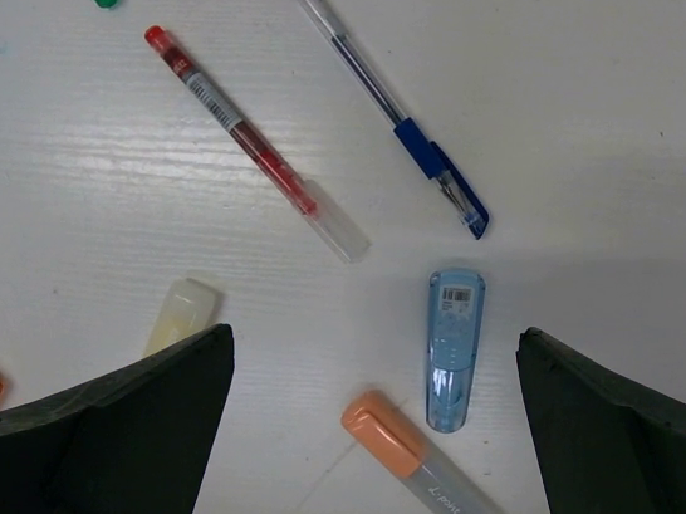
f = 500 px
From fingertips to the blue marker near 455,289, what's the distance?
3.7 inches
Tool tip moves 10 inches along its heading. Still short of the blue pen near 436,165 afterwards? (yes/no)
No
What lateral offset separates the red pen near 327,220 from the gripper's fingertips?
Left by 1.1 inches
how far do I still have to push forward to be even with the red pen near 327,220
3.8 inches
The orange-capped marker near 377,425 is how far from the camera?
9.7 inches
Camera view: the blue pen near 436,165 left or right of the gripper?
Right
